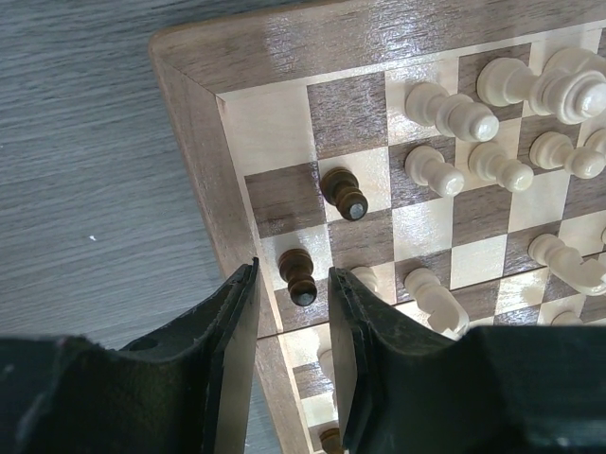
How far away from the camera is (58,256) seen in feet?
0.585

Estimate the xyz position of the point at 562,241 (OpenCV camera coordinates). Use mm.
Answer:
(132, 6, 187)

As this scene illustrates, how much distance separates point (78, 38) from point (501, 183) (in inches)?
6.82

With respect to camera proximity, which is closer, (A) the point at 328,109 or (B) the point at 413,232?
(A) the point at 328,109

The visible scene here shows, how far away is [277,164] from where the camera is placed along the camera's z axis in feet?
0.491

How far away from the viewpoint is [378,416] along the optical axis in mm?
65

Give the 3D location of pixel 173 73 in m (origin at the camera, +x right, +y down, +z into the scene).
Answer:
(-0.045, -0.054, 0.128)

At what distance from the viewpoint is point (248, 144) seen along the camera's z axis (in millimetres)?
144

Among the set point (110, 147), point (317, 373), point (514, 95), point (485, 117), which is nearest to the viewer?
point (485, 117)

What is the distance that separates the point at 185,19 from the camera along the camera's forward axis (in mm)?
141

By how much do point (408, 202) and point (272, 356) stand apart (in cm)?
10.8

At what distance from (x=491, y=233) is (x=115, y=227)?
0.185 m

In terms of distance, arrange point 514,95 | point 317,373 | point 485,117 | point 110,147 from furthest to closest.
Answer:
point 317,373, point 110,147, point 514,95, point 485,117

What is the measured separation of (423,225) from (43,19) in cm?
17.5

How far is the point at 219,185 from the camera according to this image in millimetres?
150

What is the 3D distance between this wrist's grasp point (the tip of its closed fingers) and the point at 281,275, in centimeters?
2.1

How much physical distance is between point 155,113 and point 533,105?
144mm

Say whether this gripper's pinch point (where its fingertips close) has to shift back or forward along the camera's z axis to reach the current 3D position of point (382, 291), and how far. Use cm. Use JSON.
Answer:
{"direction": "forward", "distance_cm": 4.3}

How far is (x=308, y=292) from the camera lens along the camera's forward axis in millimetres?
150

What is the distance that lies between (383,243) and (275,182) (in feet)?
0.202

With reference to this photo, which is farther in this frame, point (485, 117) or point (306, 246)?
point (306, 246)

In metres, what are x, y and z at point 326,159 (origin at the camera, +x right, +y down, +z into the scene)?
(0.009, -0.029, 0.153)

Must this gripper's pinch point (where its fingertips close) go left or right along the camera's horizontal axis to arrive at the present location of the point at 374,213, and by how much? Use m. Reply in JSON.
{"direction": "right", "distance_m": 0.035}

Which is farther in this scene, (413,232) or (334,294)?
(413,232)

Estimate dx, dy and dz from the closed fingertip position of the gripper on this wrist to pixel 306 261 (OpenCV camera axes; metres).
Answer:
(0.004, -0.004, 0.016)

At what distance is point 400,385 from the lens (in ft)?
0.169

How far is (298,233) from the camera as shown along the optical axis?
6.56 inches
